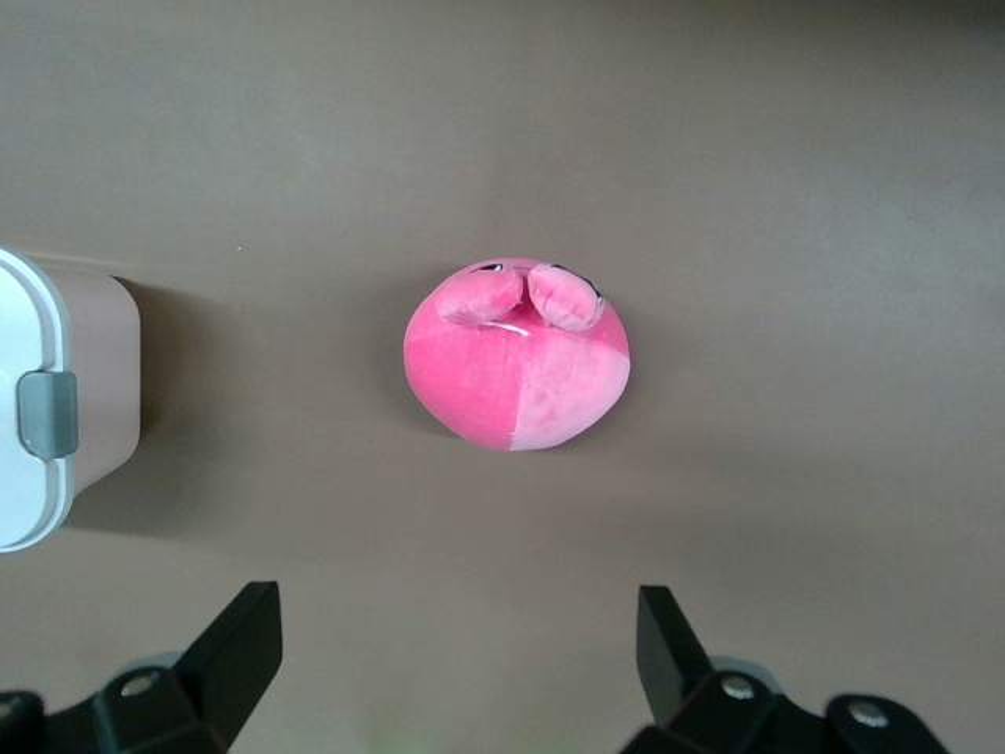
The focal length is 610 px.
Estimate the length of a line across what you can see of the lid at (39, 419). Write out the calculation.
Real span ≈ 20.8 cm
Edges: (39, 269), (39, 539)
Span in pixels = 539 - 269 = 270 px
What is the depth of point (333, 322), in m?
0.573
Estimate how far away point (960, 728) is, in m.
0.630
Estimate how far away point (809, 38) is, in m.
0.521
